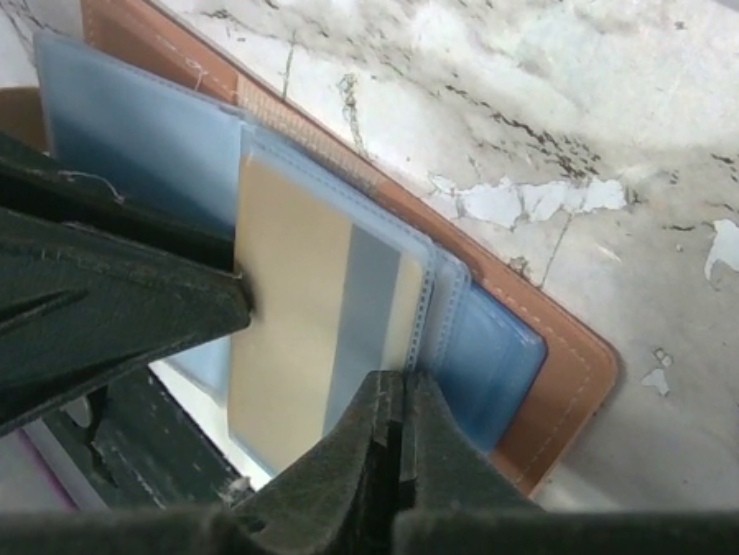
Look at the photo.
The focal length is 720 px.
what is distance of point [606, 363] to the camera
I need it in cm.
In this image, the depth of point [606, 363] is roughly 12.0 cm.
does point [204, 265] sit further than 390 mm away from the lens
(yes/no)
No
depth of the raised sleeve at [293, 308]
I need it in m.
The distance from the camera to the raised sleeve at [293, 308] is 0.168 m.
